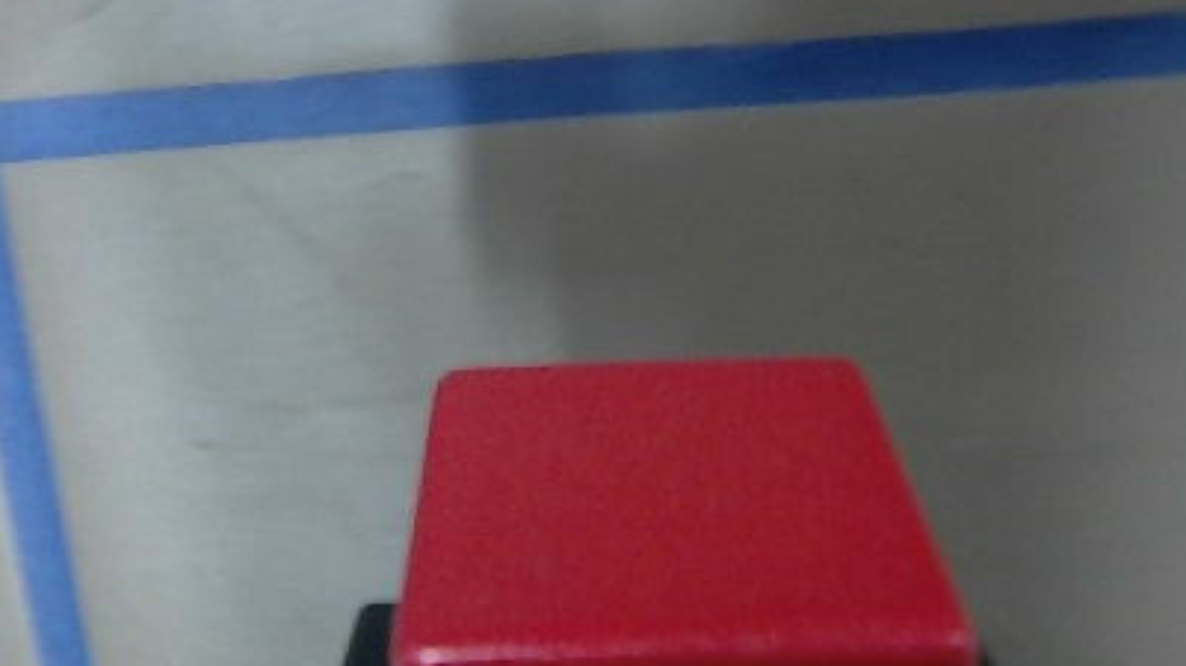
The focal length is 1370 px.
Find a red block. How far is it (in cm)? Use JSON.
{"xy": [684, 643], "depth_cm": 11.5}
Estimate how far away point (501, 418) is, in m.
0.147
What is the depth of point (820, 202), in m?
0.218
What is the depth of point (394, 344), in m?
0.229
